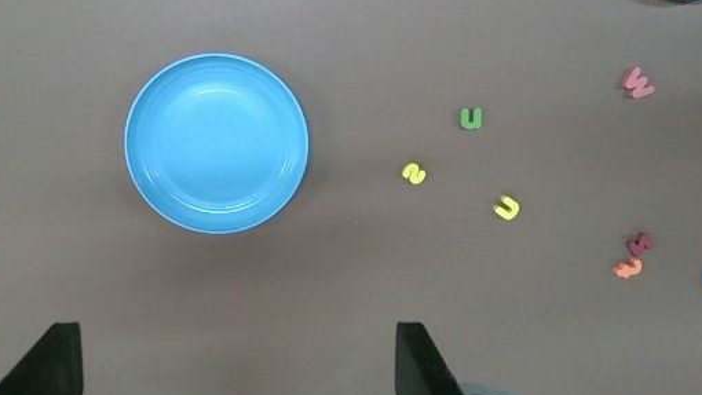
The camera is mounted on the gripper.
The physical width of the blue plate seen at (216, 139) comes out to 0.198 metres.
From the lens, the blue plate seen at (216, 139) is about 0.595 metres away.
